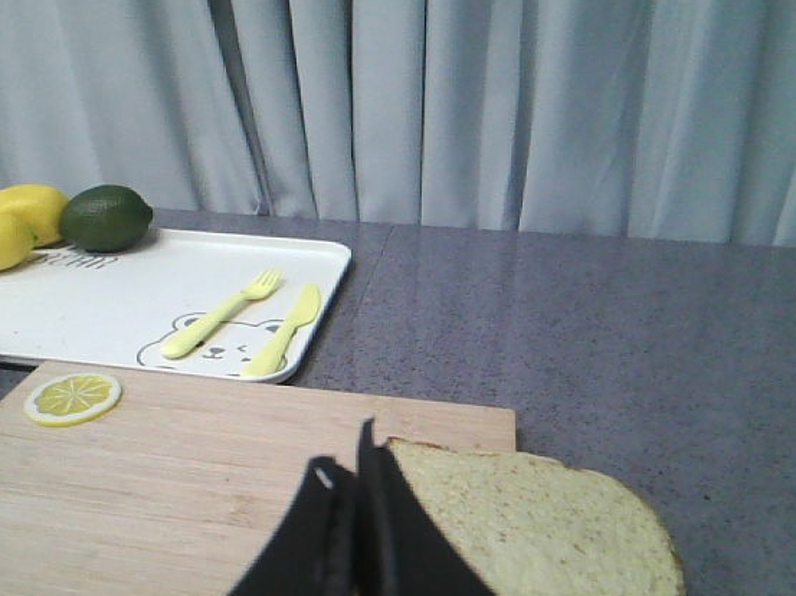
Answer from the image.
Q1. Fill the blank with right or left so the sentence is incorrect for the camera view: 'The gripper is not to the ___ of the bread at (x=560, y=539).'
A1. Left.

Q2. Pushing the bread at (x=560, y=539) rightward: does that bring it nearer the image centre?
A2. No.

Q3. For someone facing the lens head-on, which arm, right or left, would have to reach across their body to touch the slice at (x=77, y=398)?
A3. Left.

Q4. Suppose the wooden cutting board at (x=58, y=552) gets bumped leftward in the photo. Does that move it toward the centre?
A4. No.

